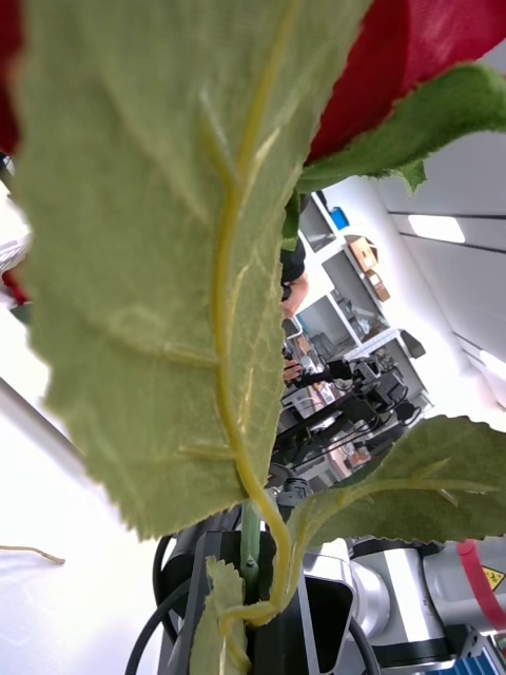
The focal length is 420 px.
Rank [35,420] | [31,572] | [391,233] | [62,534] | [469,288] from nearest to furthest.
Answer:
[31,572]
[62,534]
[35,420]
[469,288]
[391,233]

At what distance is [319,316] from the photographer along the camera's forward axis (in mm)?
5676

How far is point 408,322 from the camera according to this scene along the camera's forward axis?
572.0 cm

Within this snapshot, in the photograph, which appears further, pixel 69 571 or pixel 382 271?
pixel 382 271

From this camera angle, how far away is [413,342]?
18.894 feet

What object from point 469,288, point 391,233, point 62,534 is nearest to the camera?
point 62,534

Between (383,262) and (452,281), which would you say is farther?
(383,262)

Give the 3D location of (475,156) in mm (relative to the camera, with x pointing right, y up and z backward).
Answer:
(1819, 1466, -3307)

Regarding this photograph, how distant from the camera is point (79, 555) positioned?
1.660 ft

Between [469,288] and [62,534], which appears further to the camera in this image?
[469,288]

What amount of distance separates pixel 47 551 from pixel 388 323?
5.655 metres

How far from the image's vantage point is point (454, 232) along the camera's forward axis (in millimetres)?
4233

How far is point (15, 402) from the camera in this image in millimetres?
556

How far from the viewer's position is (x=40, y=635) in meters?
0.410

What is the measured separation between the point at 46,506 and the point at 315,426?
2.132ft

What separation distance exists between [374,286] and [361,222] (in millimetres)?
884

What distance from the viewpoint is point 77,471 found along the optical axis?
587mm

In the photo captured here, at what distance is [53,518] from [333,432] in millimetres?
638

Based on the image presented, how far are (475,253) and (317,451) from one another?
153.48 inches

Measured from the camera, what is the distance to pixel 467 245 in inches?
163.56

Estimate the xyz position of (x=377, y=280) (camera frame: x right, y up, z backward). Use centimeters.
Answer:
(168.6, 76.7, -547.9)

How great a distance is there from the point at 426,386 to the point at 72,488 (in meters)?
5.941

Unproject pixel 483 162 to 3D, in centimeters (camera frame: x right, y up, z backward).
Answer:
(185.7, 139.8, -326.7)
